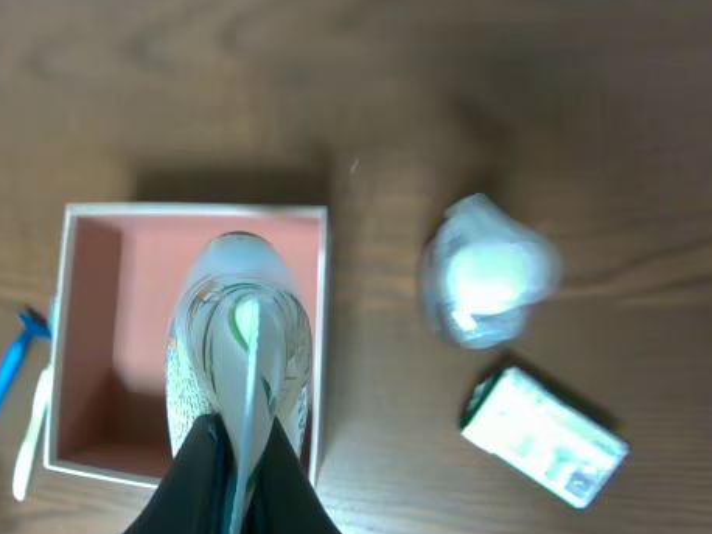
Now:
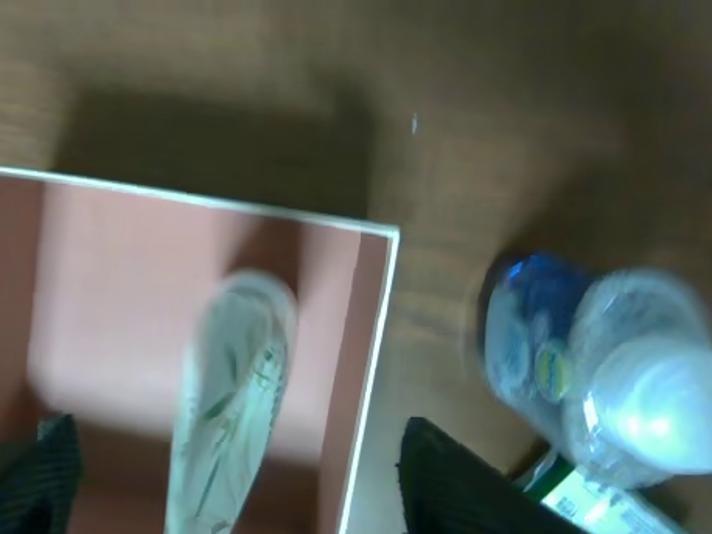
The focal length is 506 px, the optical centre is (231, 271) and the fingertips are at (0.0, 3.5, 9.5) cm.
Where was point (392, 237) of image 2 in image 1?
[319, 215]
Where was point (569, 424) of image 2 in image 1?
[453, 312]
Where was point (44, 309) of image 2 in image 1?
[122, 316]
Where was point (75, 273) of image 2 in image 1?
[142, 289]
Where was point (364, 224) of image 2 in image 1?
[306, 208]
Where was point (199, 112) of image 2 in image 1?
[216, 175]
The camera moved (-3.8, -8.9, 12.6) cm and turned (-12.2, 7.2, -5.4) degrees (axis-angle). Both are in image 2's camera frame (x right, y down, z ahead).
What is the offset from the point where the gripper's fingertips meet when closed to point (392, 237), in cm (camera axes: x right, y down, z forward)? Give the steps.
Same point in image 1: (319, 215)
Lens distortion: small
With the camera's turn undone = (319, 215) rotated by (12.2, -7.2, 5.4) degrees = (267, 109)
Disparity in y = 109 − 237 = -128 px
Pixels from centre = 109 − 271 = -162 px
Depth = (focal length × move down − pixels from centre × move ahead) / disparity = (506 × (-8.9) − (-162) × 12.6) / (-128) = (-4503.4 − (-2041.2)) / (-128) = -2462.2 / (-128) = 19.2 cm
Right of the camera = (x − centre x) × depth / focal length = (392 − 231) × 19.2 / 506 = 6.1 cm
Down from the camera = (y − centre y) × depth / focal length = (237 − 271) × 19.2 / 506 = -1.3 cm
Offset = (right, down, depth) − fingertips = (6.1, -1.3, 19.2) − (0.0, 3.5, 9.5) = (6.1, -4.8, 9.7) cm
Between the fingers? no
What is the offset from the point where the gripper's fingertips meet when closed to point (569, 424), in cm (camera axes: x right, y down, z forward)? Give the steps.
Same point in image 1: (453, 312)
Lens distortion: small
With the camera's turn undone = (453, 312) rotated by (12.2, -7.2, 5.4) degrees = (381, 221)
Disparity in y = 221 − 424 = -203 px
Pixels from centre = 221 − 271 = -50 px
Depth = (focal length × move down − pixels from centre × move ahead) / disparity = (506 × (-8.9) − (-50) × 12.6) / (-203) = (-4503.4 − (-630)) / (-203) = -3873.4 / (-203) = 19.1 cm
Right of the camera = (x − centre x) × depth / focal length = (569 − 231) × 19.1 / 506 = 12.8 cm
Down from the camera = (y − centre y) × depth / focal length = (424 − 271) × 19.1 / 506 = 5.8 cm
Offset = (right, down, depth) − fingertips = (12.8, 5.8, 19.1) − (0.0, 3.5, 9.5) = (12.8, 2.3, 9.6) cm
Between the fingers? no
